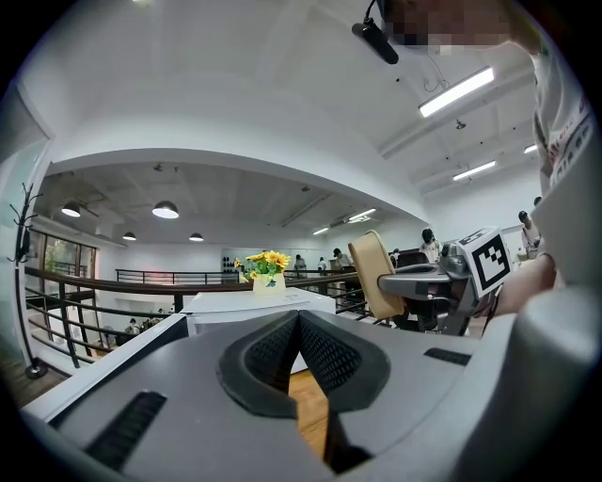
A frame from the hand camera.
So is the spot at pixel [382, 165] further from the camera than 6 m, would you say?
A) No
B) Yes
A
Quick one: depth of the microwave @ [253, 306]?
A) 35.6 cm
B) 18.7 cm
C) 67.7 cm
A
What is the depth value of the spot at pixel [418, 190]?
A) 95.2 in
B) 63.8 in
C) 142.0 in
C
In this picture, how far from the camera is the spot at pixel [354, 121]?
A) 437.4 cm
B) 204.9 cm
B
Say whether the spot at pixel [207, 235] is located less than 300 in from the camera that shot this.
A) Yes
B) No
A
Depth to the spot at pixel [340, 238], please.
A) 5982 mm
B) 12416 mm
A
